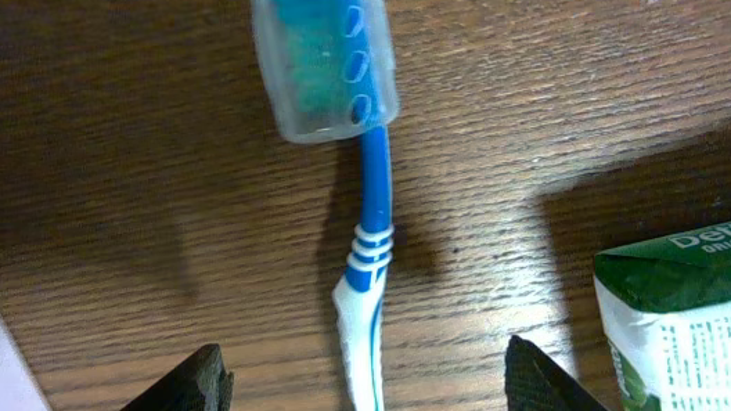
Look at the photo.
### Tell me if the surface at (580, 105) is beyond 4.7 cm from the camera. True or false?
true

### What's the range from the camera to the surface at (3, 276)? Answer in cm.
10.9

### Find the depth of the surface at (375, 378). Answer in cm.
11.1

